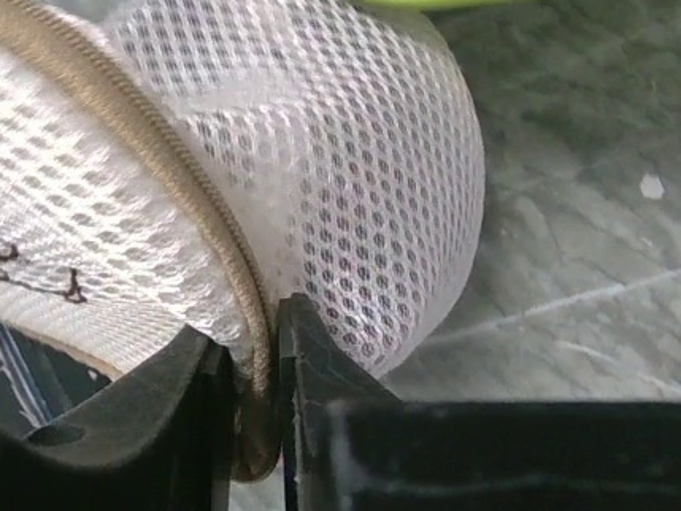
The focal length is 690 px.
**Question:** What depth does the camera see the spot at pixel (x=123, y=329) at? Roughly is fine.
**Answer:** 14 cm

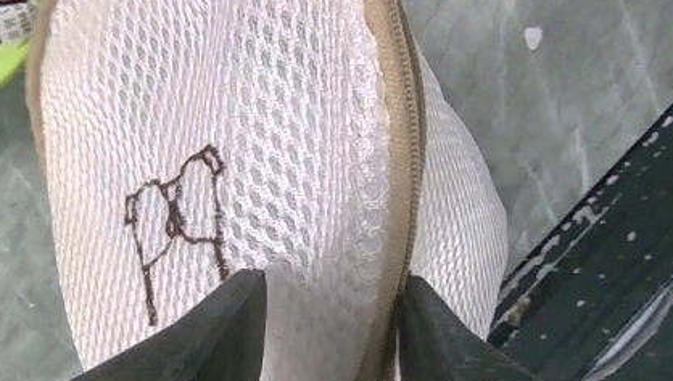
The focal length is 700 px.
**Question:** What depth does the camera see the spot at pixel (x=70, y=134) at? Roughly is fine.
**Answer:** 18 cm

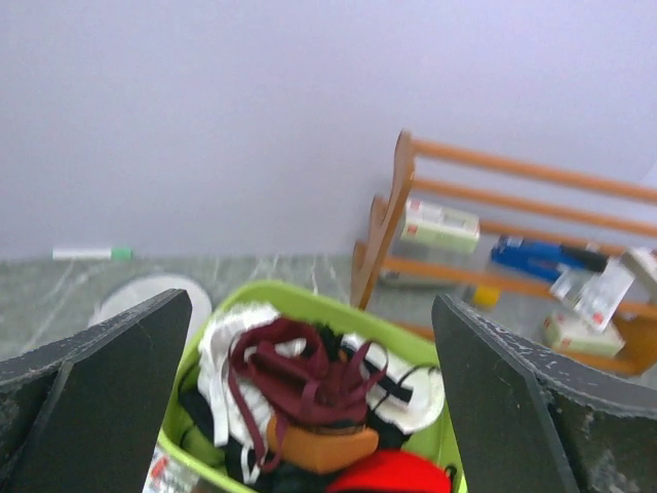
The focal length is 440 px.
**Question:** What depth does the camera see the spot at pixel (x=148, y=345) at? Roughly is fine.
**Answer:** 12 cm

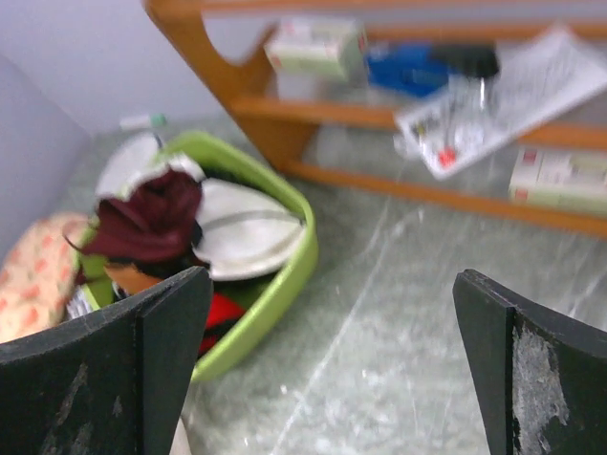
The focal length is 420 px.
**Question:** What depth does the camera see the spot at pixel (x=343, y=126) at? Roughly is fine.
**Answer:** 65 cm

